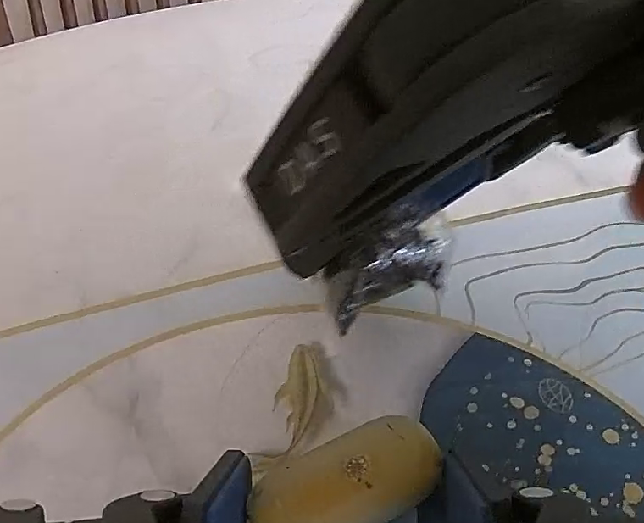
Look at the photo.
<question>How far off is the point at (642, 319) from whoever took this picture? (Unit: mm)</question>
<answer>211 mm.</answer>
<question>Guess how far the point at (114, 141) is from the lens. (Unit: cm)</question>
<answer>30.7 cm.</answer>
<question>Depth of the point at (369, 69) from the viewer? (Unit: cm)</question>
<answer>8.9 cm.</answer>
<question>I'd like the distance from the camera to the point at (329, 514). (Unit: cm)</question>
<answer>14.2 cm.</answer>
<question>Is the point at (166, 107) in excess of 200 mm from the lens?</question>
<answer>Yes.</answer>
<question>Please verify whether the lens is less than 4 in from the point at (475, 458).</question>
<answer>No.</answer>
